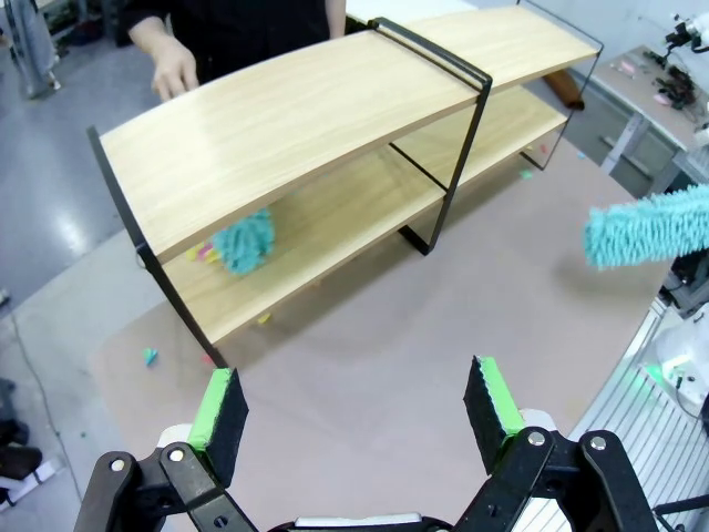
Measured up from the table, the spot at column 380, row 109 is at 13.5 in.
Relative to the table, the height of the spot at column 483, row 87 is 13.8 in.
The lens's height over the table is 23.3 in.
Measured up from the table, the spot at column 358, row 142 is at 13.5 in.
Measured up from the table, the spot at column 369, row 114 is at 13.5 in.
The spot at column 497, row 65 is 13.4 in above the table.
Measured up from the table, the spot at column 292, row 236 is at 6.4 in.
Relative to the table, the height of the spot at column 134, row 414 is 0.0 in.
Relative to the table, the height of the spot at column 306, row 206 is 6.4 in.
